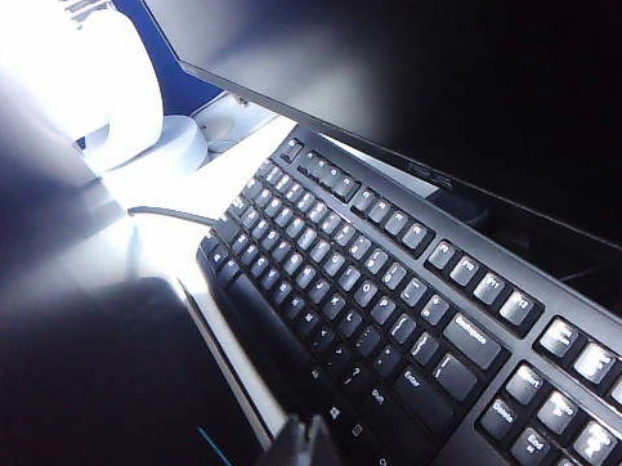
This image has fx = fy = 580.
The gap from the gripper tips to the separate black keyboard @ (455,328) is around 22.3 cm.
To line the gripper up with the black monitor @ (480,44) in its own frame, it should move 4.5 cm to the right and 2.6 cm up.
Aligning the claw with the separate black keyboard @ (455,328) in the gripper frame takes 5.6 cm to the right and 13.9 cm down.
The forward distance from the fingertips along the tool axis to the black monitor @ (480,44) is 12.2 cm.
